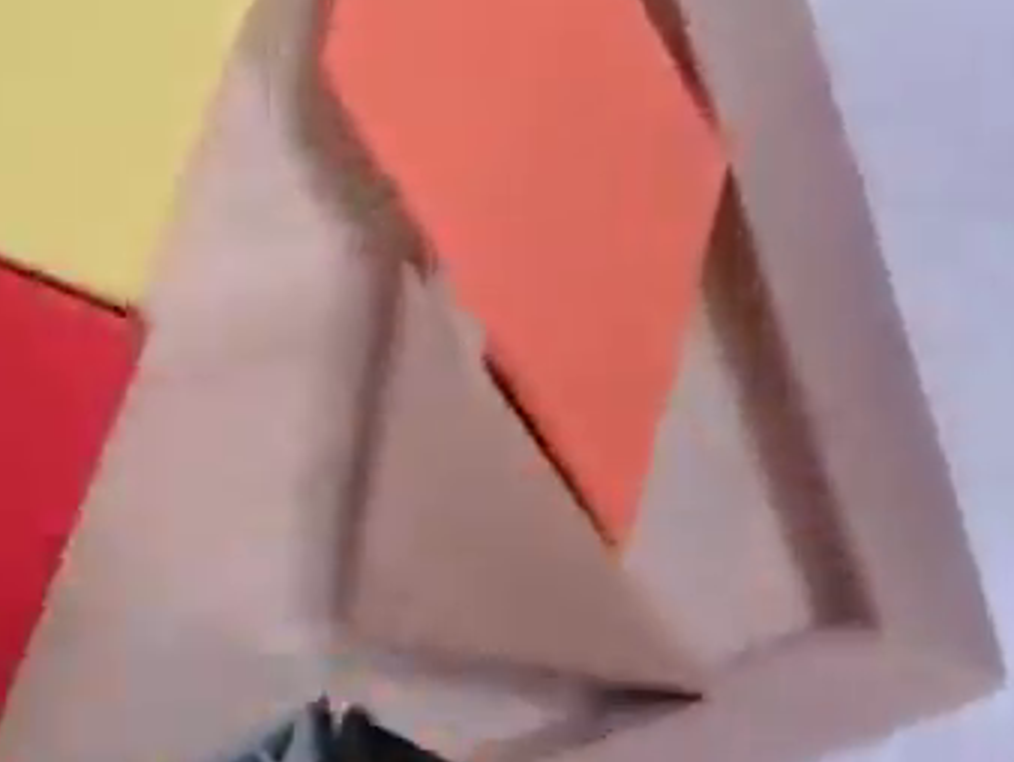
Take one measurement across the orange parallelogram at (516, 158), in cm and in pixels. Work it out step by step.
Real span ≈ 2.6 cm
Edges: (412, 218), (688, 60)
Span in pixels = √((688 - 412)² + (218 - 60)²) = 318 px
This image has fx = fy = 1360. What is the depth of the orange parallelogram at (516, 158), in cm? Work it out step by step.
Distance = focal length × real span / span in pixels = 1360 × 2.6 / 318 = 11.1 cm
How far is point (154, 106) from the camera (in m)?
0.109
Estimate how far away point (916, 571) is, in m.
0.123
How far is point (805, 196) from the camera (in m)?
0.114
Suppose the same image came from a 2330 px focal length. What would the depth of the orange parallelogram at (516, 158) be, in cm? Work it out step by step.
Distance = focal length × real span / span in pixels = 2330 × 2.6 / 318 = 19.1 cm
